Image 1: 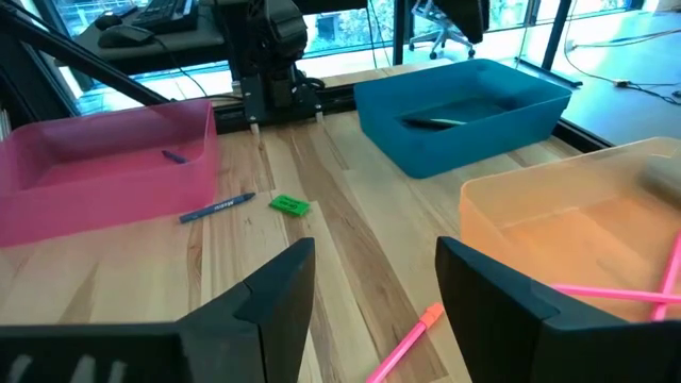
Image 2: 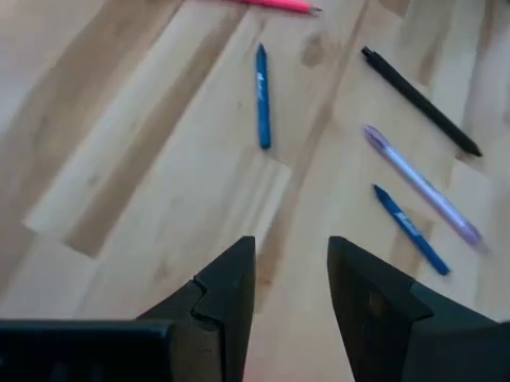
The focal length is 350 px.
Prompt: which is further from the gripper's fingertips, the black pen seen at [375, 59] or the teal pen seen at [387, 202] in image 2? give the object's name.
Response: black pen

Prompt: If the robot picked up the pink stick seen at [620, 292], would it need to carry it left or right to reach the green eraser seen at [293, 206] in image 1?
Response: left

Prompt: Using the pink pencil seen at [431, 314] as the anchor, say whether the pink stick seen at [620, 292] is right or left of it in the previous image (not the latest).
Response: right

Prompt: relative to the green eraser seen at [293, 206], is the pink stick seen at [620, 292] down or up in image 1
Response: down

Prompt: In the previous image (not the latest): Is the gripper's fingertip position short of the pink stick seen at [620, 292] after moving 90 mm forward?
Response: Yes.

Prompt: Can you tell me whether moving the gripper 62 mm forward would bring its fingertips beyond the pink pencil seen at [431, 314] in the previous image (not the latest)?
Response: No.

